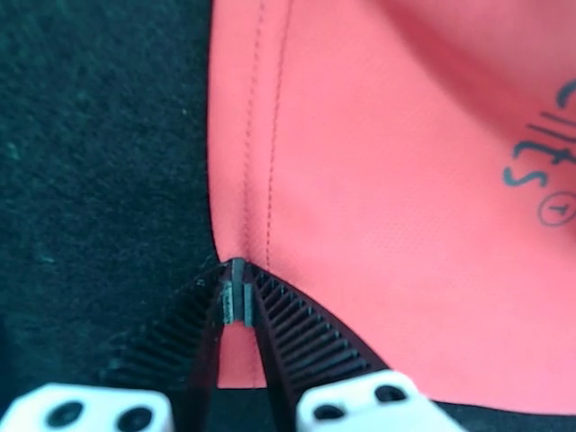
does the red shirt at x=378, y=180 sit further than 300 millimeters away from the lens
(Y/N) N
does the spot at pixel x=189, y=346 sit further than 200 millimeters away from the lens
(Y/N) N
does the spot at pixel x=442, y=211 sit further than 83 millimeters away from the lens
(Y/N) Y
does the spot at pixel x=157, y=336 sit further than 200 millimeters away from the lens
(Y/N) N
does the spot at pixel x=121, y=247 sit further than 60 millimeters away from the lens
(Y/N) Y
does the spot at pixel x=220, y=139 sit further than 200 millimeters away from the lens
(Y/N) N
